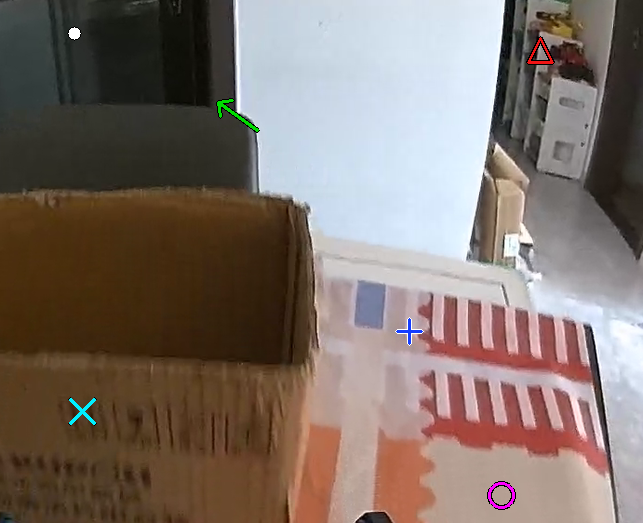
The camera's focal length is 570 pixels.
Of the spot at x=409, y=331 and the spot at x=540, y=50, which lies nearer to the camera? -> the spot at x=409, y=331
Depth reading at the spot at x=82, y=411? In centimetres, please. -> 19 centimeters
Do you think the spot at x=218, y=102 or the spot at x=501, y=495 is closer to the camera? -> the spot at x=501, y=495
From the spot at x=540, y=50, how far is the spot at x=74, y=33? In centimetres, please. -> 292 centimeters
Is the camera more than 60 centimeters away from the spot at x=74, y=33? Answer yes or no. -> yes
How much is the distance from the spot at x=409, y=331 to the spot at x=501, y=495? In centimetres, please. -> 17 centimeters
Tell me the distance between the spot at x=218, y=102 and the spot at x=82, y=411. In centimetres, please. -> 122 centimeters
